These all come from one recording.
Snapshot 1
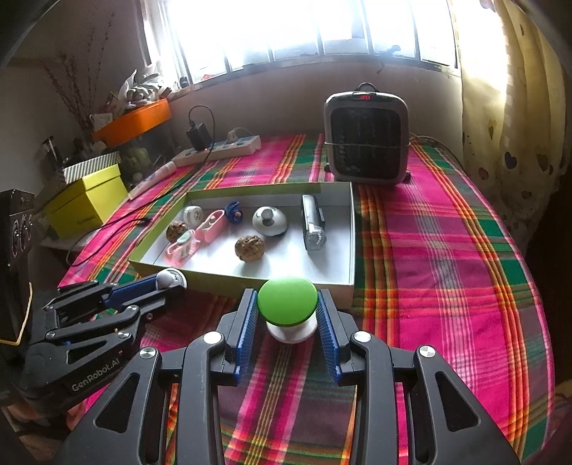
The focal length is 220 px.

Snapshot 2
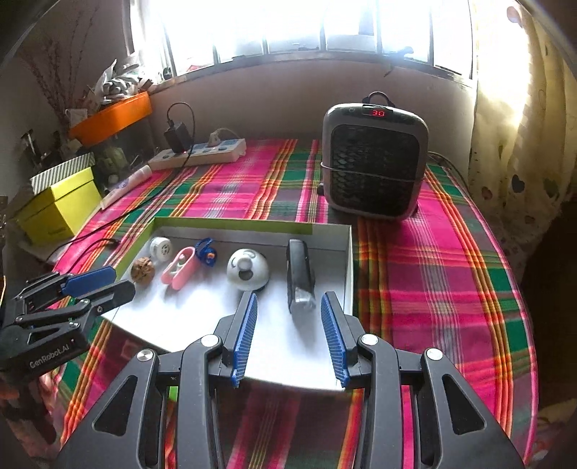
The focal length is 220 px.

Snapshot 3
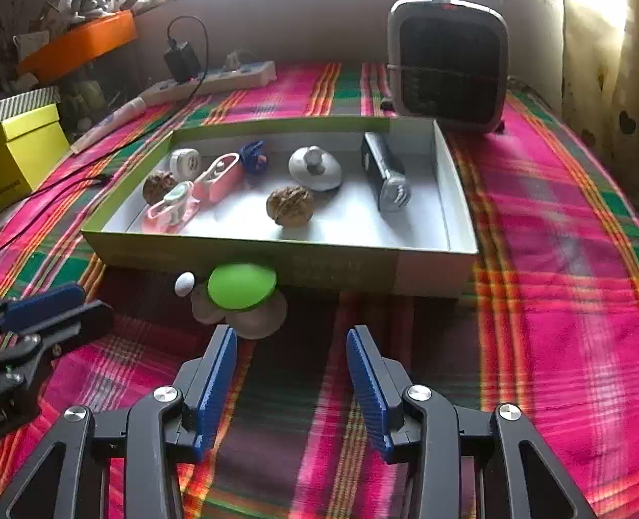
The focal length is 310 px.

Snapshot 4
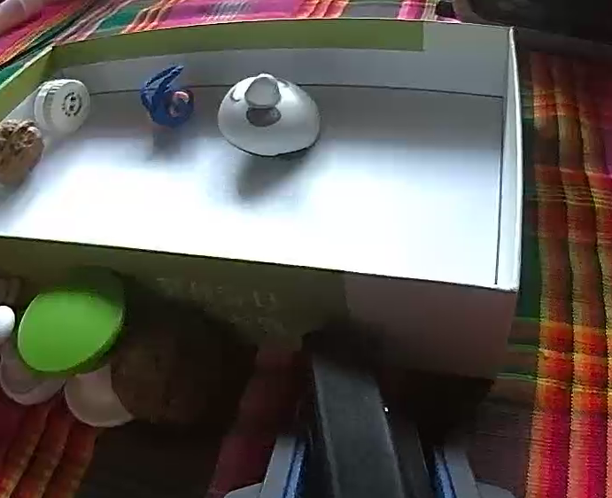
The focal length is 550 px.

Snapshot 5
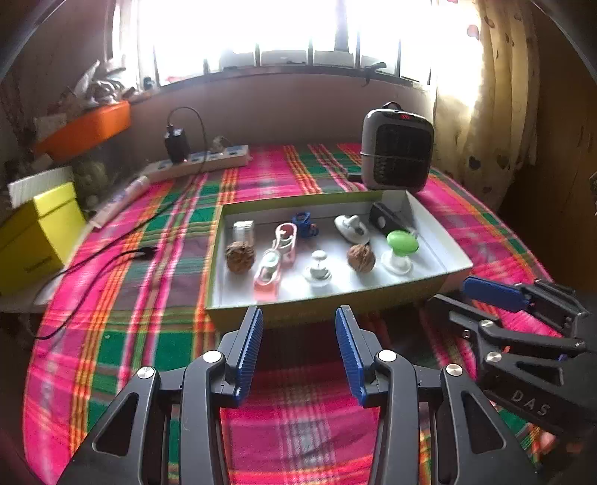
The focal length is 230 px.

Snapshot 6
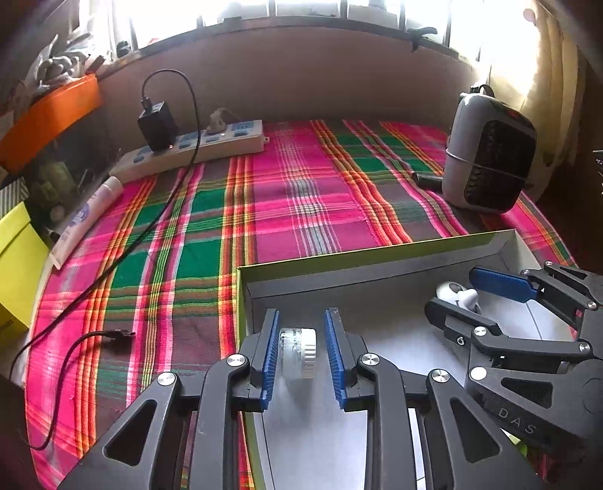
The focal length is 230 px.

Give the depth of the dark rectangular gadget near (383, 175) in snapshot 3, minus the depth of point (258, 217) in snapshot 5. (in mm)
-85mm
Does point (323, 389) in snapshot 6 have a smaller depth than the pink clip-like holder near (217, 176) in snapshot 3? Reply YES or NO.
YES
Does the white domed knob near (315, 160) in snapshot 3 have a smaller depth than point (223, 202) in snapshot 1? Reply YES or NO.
YES
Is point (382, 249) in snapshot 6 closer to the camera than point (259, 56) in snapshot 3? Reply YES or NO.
YES
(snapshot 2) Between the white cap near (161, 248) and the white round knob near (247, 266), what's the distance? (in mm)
114mm
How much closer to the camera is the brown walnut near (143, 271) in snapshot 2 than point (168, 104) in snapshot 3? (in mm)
243mm
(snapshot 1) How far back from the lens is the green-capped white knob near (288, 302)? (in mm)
114mm
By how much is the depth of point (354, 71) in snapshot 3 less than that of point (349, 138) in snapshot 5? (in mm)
143mm
